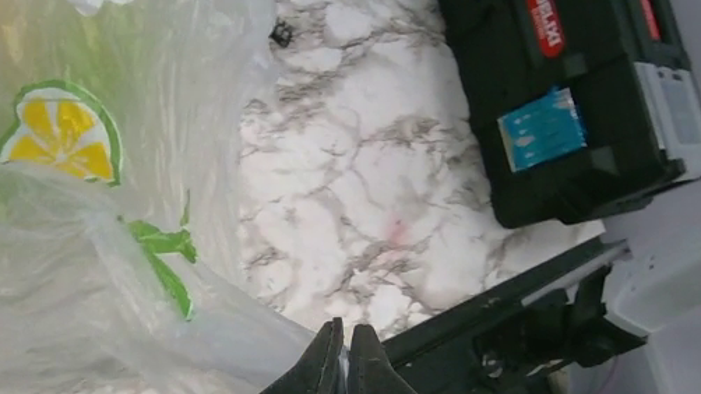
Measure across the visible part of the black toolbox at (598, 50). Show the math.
True size ≈ 25.1 cm
Opposite edges: (464, 88), (677, 28)
Size in pixels = sqrt((677 - 464)^2 + (88 - 28)^2) = 221 px
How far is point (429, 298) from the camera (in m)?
0.585
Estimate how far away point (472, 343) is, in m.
0.612
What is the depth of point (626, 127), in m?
0.542
